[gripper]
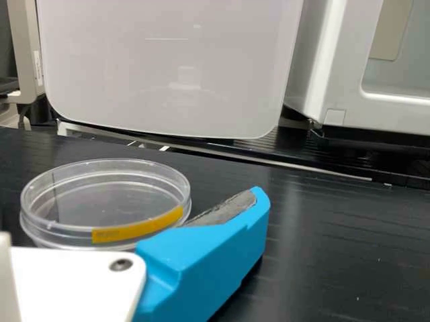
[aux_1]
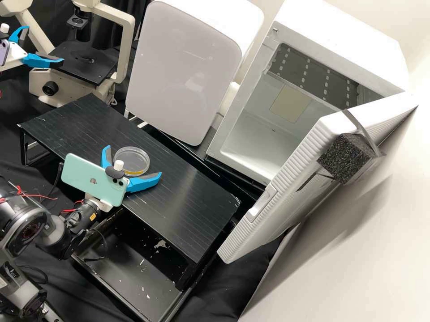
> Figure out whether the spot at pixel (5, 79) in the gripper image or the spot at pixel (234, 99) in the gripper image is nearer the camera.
The spot at pixel (234, 99) in the gripper image
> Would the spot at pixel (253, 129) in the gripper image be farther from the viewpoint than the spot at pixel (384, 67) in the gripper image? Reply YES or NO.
NO
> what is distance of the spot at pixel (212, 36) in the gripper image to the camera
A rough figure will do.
About 33 centimetres
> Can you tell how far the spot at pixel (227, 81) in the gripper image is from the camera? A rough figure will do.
About 35 centimetres
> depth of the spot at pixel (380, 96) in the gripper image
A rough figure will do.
About 33 centimetres
